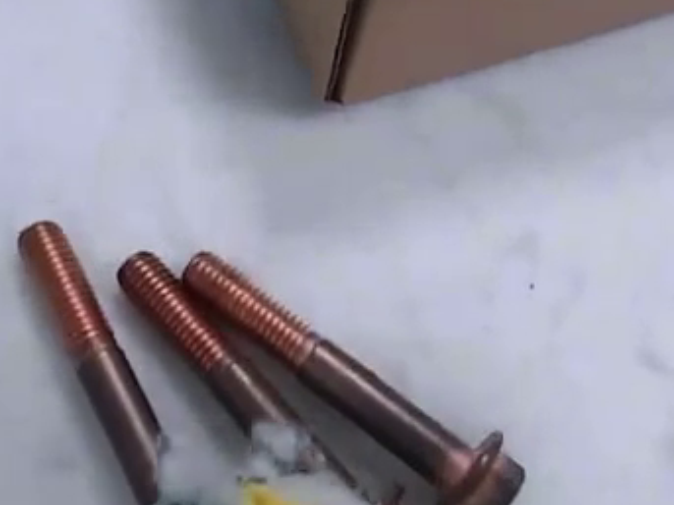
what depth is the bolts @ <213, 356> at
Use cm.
16.3 centimeters
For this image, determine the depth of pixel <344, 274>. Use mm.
183 millimeters
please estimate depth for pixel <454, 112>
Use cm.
20.0 centimeters
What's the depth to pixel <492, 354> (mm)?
182 millimeters
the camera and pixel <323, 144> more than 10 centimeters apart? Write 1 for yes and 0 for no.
1
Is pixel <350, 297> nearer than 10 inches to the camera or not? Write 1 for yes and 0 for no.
1
